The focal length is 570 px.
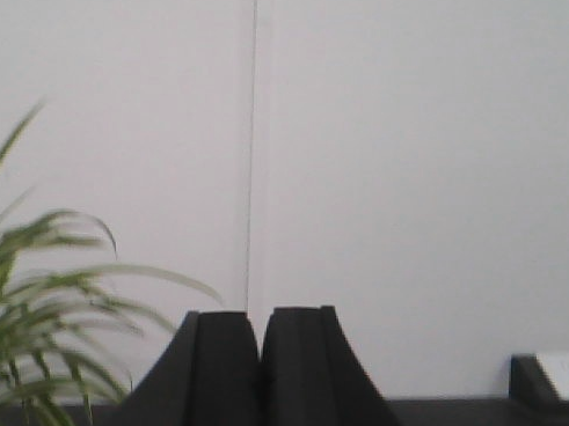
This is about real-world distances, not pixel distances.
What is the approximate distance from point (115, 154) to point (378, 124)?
1.339ft

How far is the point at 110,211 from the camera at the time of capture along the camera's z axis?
83.8cm

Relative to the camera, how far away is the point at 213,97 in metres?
0.86

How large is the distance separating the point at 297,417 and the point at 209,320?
0.106 feet

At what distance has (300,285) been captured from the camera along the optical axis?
2.955ft

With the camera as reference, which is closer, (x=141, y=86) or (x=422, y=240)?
(x=141, y=86)

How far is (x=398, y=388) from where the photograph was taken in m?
0.94

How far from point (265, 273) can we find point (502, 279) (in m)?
0.39

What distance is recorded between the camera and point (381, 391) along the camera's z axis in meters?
0.93

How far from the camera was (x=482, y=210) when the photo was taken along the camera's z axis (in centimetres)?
95.1

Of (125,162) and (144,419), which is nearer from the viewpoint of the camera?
(144,419)

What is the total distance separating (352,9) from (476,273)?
467mm

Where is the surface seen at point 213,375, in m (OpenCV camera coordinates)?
(-0.012, 0.027, 0.096)

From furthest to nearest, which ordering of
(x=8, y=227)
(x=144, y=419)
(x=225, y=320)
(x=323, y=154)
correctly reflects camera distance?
(x=323, y=154) → (x=8, y=227) → (x=225, y=320) → (x=144, y=419)

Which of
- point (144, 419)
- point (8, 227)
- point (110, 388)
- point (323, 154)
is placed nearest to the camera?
point (144, 419)

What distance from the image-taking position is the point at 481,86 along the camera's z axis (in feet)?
3.08

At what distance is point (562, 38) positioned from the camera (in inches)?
37.82

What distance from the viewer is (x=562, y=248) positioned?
0.98 m

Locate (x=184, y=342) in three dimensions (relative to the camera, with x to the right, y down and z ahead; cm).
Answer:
(-1.8, 2.3, 10.3)

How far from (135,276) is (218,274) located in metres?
0.12

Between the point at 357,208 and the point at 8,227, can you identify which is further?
the point at 357,208

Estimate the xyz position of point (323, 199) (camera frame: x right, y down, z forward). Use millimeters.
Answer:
(62, -21, 900)

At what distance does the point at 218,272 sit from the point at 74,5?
44.4cm
